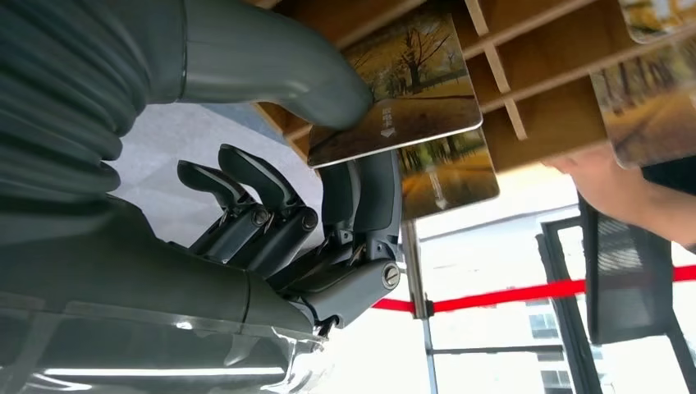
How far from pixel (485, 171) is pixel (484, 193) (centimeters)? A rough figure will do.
Close to 1 cm.
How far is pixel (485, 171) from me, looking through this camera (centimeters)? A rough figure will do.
It's roughly 14 cm from the lens.
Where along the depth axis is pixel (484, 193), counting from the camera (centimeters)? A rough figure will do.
Its depth is about 15 cm.
